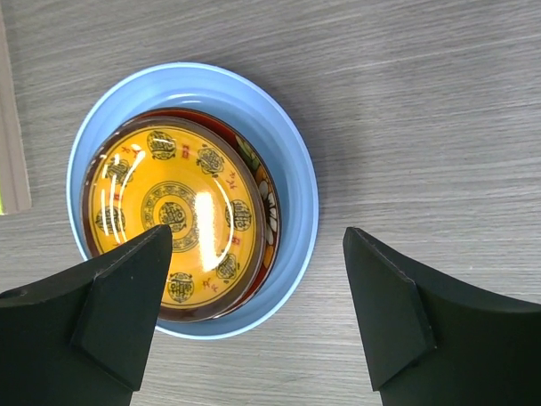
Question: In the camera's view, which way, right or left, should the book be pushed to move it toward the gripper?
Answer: Right

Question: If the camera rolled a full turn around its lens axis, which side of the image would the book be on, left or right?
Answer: Left

